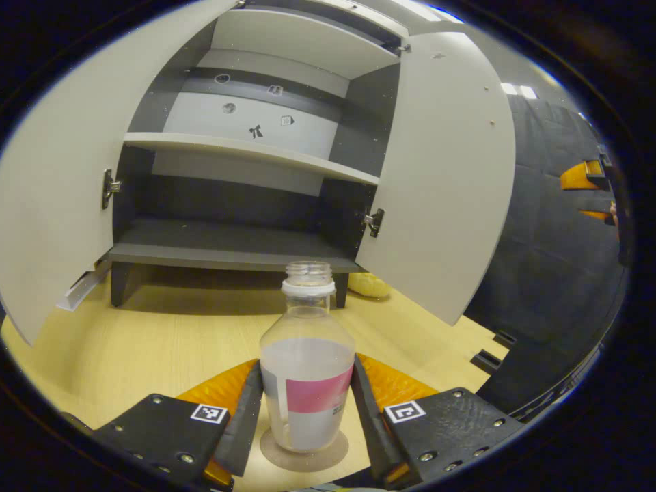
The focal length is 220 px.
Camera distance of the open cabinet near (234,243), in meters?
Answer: The open cabinet near (234,243) sits about 0.393 m away.
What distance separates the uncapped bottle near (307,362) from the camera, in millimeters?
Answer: The uncapped bottle near (307,362) sits about 111 mm away.
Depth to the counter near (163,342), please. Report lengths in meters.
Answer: That's 0.245 m.
